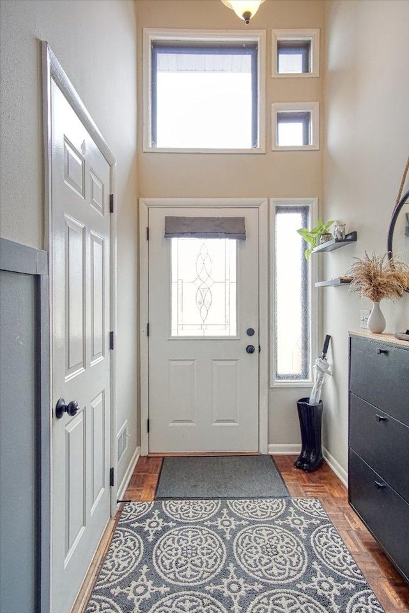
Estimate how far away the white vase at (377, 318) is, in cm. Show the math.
Endpoints: (376, 301), (376, 334)
Real size ~ 18.1 cm
Apparent size = 334 - 301 = 33 px
Focal length ~ 320 px
Depth = focal length * real size / apparent size = 320 * 18.1 / 33 = 175.5 cm
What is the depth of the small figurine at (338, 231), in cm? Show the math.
Endpoints: (338, 221), (338, 239)
Real size ~ 13.1 cm
Apparent size = 239 - 221 = 18 px
Depth = focal length * real size / apparent size = 320 * 13.1 / 18 = 232.9 cm
